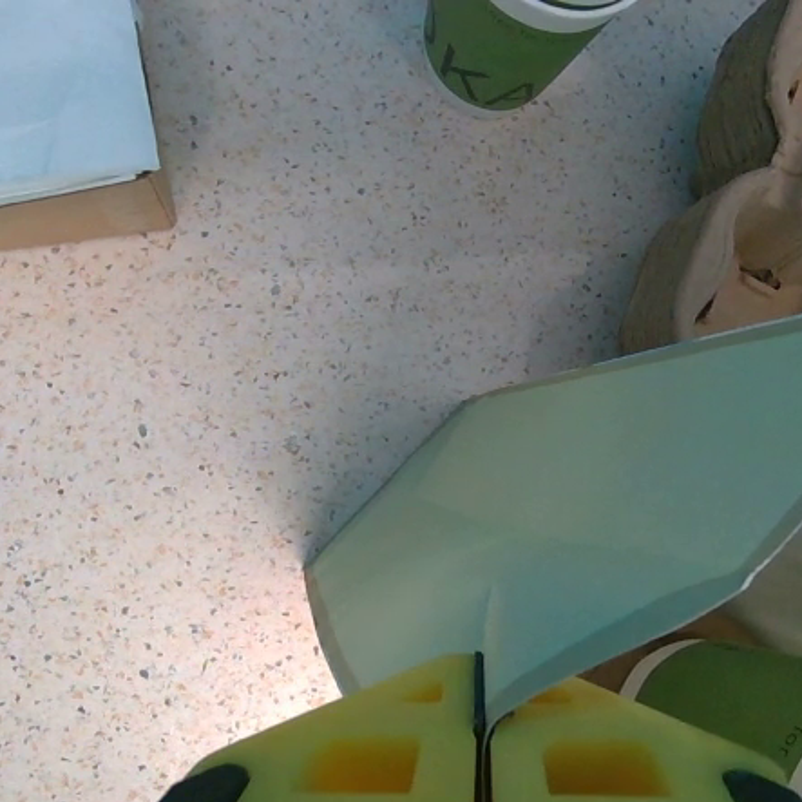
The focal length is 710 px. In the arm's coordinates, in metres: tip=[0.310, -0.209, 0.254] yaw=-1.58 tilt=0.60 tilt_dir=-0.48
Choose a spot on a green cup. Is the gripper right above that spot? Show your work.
Green cup: at (496, 53)
Spot straight below the gripper: (334, 540)
Error right in the image ≈ 0.056 m
Error up in the image ≈ 0.199 m
Image right, in the arm's axes = (cos(yaw), sin(yaw)) = (cos(-1.58), sin(-1.58)) = (-0.009, -1.000)
Image up, in the arm's axes = (-sin(yaw), cos(yaw)) = (1.000, -0.009)
Move = error right × image right + error up × image up = 0.056 × (-0.009, -1.000) + 0.199 × (1.000, -0.009) = (0.198, -0.058) m
Target = tip + move = (0.310, -0.209) + (0.198, -0.058) = (0.508, -0.267) m
Length of the move = √(0.198² + (-0.058)²) = 0.206 m
Lined up (within 0.02 m)? 0.206 ≥ 0.02, so no
